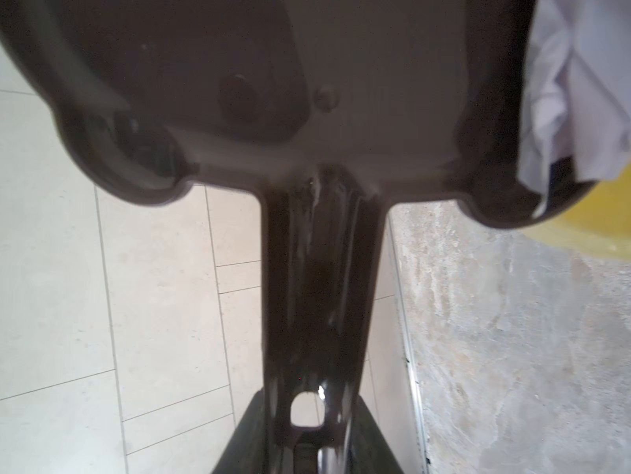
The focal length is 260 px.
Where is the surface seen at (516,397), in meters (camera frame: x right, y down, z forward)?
(0.247, 0.185, 0.328)

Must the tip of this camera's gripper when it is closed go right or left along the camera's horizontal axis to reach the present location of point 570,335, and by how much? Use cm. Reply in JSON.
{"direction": "right", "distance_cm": 27.3}

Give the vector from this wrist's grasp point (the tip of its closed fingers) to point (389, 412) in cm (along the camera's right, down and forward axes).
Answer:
(14.5, 25.4, 39.8)

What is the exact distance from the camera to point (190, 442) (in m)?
0.327

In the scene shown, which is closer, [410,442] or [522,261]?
[522,261]

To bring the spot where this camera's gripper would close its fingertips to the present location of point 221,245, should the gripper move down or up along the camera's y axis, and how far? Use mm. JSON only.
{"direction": "up", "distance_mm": 44}

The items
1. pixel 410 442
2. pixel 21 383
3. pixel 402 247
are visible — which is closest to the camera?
pixel 21 383

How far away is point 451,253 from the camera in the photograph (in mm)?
389

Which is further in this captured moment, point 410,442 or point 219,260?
point 410,442

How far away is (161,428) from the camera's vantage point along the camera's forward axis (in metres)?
0.314

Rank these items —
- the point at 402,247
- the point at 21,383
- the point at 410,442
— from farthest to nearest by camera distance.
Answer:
the point at 410,442, the point at 402,247, the point at 21,383

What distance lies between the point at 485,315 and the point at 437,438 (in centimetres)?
22.1

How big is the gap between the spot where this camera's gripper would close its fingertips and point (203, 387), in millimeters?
325

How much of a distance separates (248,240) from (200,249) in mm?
71

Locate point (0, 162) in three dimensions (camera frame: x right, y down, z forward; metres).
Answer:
(-0.348, -0.078, 0.278)

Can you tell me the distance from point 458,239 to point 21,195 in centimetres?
53.9

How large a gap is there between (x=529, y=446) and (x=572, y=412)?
0.072 meters

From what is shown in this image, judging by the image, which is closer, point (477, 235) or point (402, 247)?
point (477, 235)

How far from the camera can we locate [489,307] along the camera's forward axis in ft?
1.149

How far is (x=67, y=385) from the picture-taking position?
0.276m

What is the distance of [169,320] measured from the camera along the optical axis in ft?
1.106

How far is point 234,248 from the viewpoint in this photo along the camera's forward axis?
394 mm

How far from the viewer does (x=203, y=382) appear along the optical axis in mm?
347

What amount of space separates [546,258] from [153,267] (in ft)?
1.538

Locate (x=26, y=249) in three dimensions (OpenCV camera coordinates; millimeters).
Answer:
(-322, 12, 277)

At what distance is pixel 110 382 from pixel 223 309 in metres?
0.150

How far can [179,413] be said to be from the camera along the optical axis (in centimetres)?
32.6
